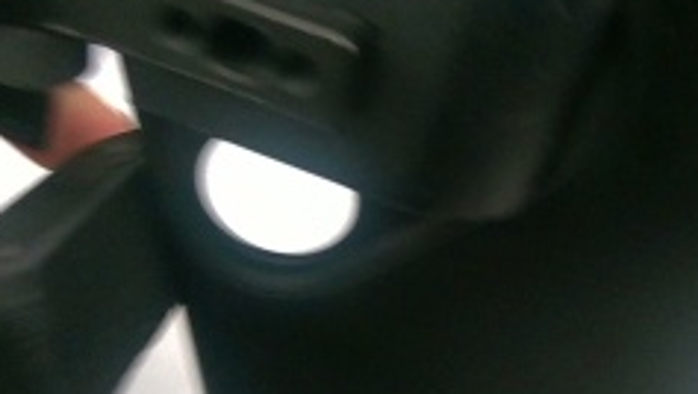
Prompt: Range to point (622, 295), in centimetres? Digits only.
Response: 7.9

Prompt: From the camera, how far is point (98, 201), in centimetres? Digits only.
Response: 7.5

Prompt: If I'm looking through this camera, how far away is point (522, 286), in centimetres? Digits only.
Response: 8.0

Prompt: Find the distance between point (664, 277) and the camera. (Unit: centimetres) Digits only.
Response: 7.7

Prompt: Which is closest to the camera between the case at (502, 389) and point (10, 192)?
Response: case at (502, 389)

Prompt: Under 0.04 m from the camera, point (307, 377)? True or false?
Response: False.

